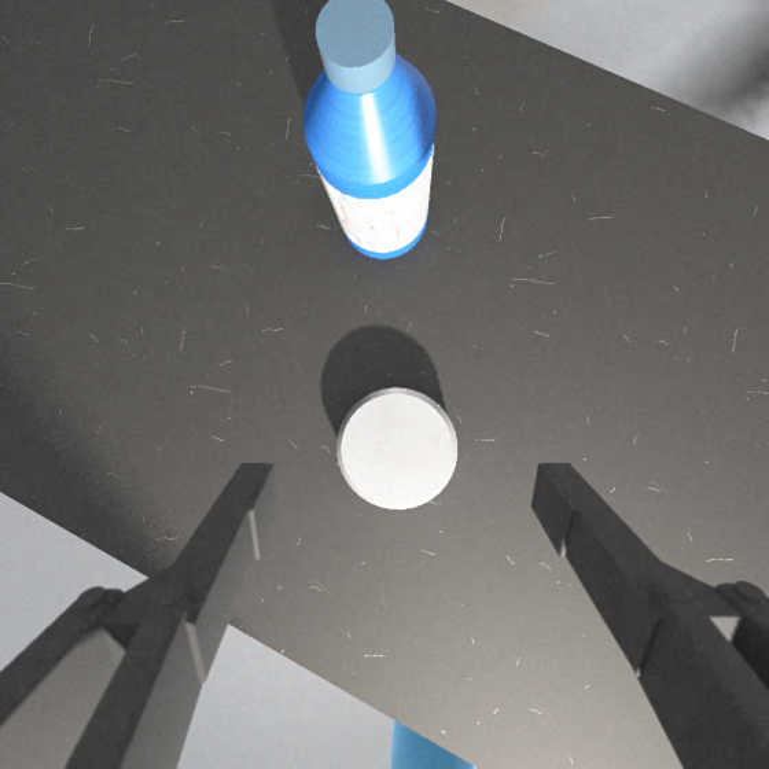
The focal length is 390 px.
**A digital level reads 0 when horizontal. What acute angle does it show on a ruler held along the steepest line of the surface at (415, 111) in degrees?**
57°.

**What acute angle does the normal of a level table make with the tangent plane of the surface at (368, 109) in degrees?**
33°.

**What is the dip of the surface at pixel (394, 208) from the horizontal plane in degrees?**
90°.

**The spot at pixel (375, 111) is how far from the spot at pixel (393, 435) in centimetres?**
18.4cm.

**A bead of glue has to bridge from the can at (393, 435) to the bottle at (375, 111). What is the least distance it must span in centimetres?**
10.2cm.

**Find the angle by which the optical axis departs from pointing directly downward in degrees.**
4°.

